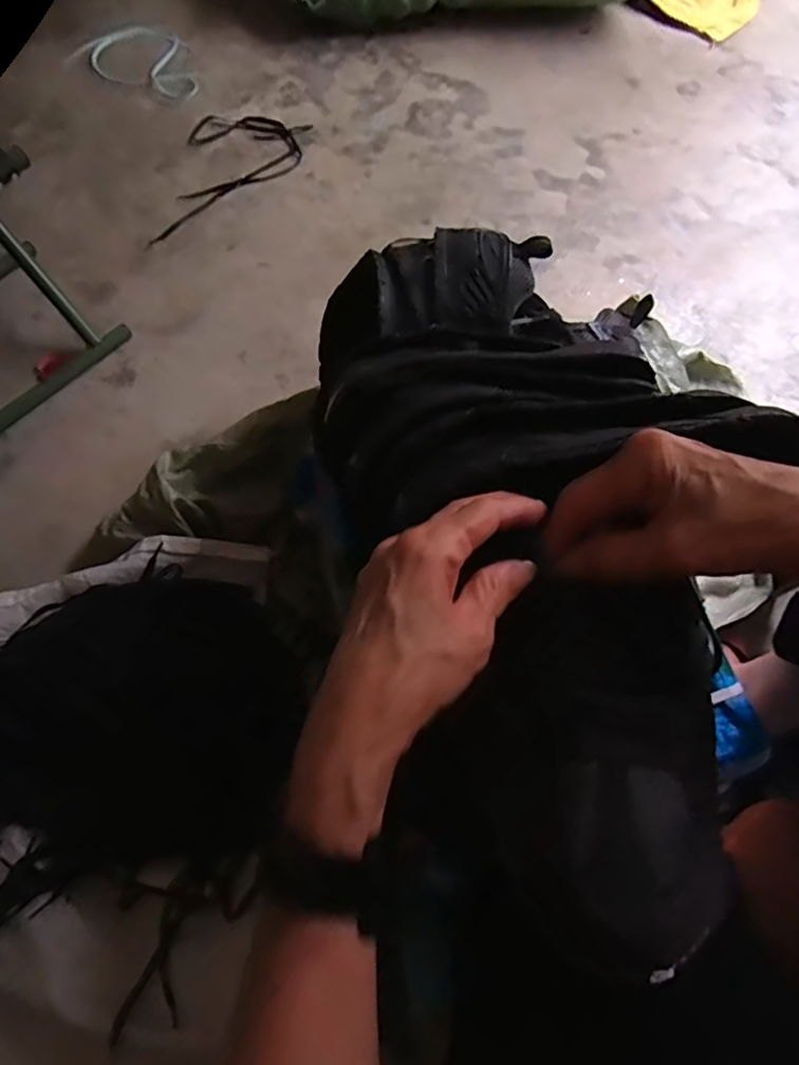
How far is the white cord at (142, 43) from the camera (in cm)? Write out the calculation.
Endpoints: (74, 51), (198, 90)
True span ~ 25.3 cm
Apparent span = sqrt((198 - 74)**2 + (90 - 51)**2) = 130 px
Focal length ~ 610 px
Distance from the camera = focal length * true span / apparent span = 610 * 25.3 / 130 = 118.7 cm
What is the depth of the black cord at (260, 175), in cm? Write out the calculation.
Endpoints: (148, 243), (301, 160)
True span ~ 30.5 cm
Apparent span = sqrt((301 - 148)**2 + (243 - 160)**2) = 174 px
Distance from the camera = focal length * true span / apparent span = 610 * 30.5 / 174 = 106.9 cm
